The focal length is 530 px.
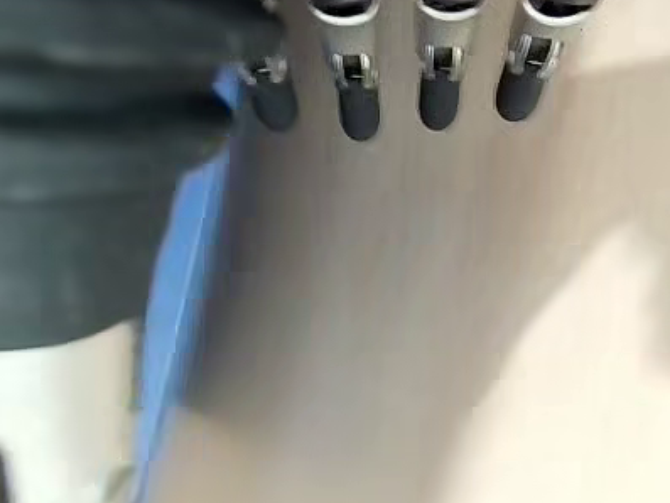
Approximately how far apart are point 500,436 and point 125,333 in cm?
16.6

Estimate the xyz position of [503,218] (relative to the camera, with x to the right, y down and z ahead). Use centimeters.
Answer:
(6.5, -1.3, 20.5)

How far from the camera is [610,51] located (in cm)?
18.1

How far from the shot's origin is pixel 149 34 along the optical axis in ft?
0.165

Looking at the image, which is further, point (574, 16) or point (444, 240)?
point (444, 240)

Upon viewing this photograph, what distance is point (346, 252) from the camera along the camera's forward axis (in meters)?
0.263

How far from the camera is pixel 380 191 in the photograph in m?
0.250

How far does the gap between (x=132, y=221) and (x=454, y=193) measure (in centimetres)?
17.6

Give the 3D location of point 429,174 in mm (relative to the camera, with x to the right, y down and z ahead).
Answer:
(41, -34, 231)

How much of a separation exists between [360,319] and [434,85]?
13.6 centimetres

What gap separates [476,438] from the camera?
0.206 m

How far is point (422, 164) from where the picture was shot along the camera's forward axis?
233mm

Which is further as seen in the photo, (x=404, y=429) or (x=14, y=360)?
(x=404, y=429)

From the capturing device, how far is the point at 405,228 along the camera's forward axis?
0.238 m

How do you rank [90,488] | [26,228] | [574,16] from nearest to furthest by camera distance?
[26,228], [90,488], [574,16]

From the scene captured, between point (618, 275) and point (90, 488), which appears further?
point (618, 275)

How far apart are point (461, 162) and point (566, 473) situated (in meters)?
0.121

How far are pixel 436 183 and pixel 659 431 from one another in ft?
0.393

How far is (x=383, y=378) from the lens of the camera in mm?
243

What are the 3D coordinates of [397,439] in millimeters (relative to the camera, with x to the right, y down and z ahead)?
(27, 82, 235)

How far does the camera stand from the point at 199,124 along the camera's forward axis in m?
0.062

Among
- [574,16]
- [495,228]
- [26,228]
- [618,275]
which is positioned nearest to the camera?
[26,228]

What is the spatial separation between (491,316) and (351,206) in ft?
0.297
